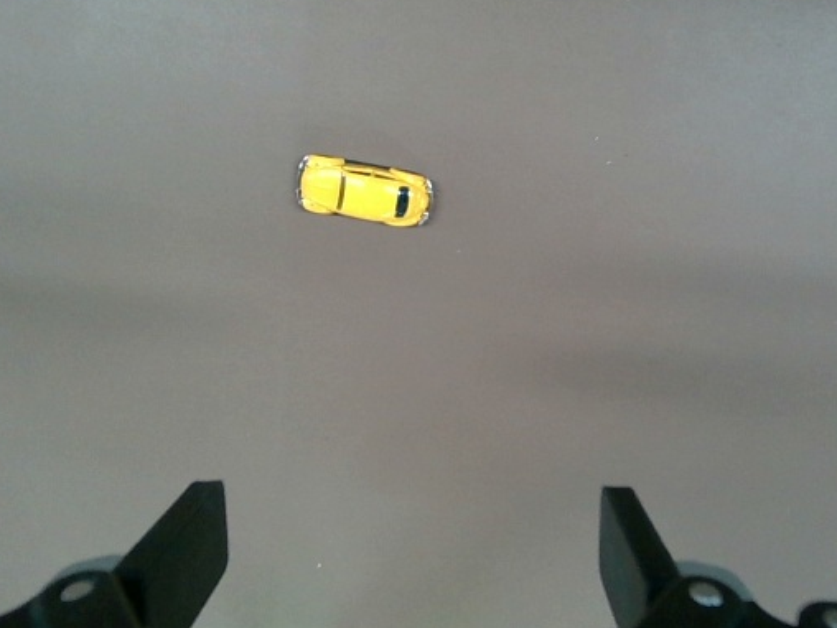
the yellow beetle car L/R of the jaws: left
lens-to-yellow beetle car distance: 20.1 in
